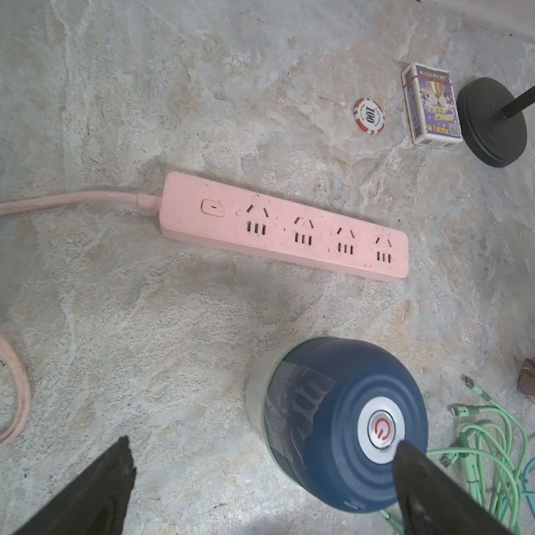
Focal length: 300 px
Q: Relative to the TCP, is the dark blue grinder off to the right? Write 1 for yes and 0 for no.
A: 1
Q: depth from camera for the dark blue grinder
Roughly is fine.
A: 14 cm
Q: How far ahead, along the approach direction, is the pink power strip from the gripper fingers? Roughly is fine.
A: 17 cm
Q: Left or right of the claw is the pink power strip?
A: right
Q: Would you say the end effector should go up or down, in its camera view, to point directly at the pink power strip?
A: up
